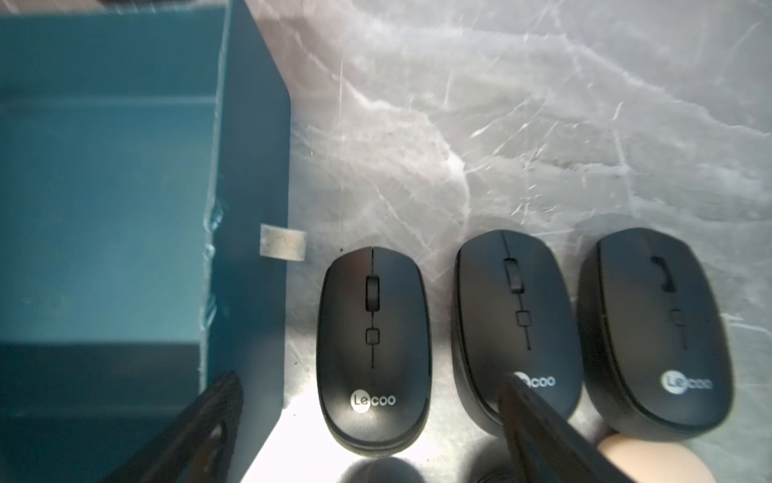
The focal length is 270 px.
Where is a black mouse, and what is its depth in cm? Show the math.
Position in the image: (374, 344)
Opposite edges: (317, 351), (430, 351)
Size in pixels = 430 − 317 = 113 px
Actual size ≈ 5.6 cm
Distance from the camera = focal length × actual size ÷ size in pixels = 270 × 5.6 ÷ 113 = 13.4 cm
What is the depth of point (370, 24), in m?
0.180
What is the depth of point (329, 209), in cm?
16.7
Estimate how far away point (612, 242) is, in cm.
14.4
